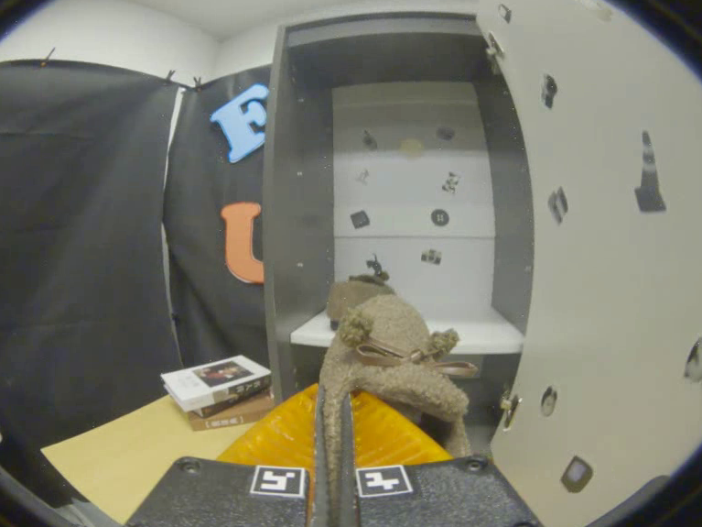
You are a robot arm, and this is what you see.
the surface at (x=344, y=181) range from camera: 64.6 centimetres
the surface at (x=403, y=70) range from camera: 53.1 centimetres
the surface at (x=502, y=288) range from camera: 52.8 centimetres
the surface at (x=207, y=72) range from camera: 101.7 centimetres
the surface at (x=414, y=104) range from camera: 59.4 centimetres
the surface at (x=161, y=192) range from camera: 95.3 centimetres
